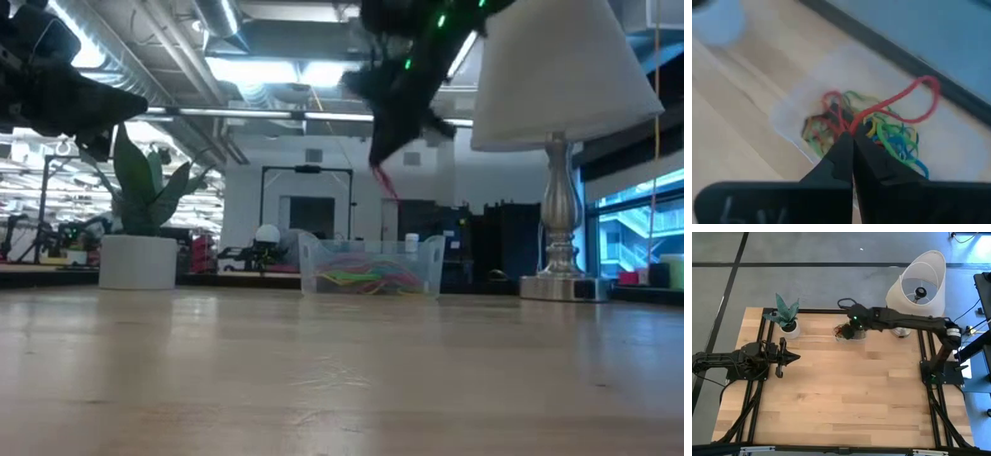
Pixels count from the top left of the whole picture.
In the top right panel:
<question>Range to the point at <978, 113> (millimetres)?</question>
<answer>I'd say 309 millimetres.</answer>
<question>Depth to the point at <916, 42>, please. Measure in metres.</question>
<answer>Its depth is about 0.347 metres.</answer>
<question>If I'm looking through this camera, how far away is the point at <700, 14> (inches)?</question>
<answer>The depth is 10.9 inches.</answer>
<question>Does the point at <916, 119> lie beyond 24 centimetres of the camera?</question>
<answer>yes</answer>
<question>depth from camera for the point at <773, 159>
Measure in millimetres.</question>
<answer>Roughly 283 millimetres.</answer>
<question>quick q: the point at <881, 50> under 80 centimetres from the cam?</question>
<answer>yes</answer>
